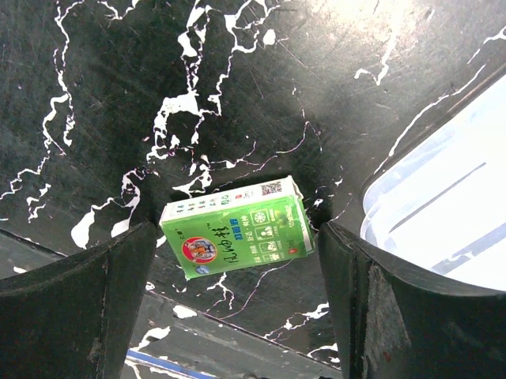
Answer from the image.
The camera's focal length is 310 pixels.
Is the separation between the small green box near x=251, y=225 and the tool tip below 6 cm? yes
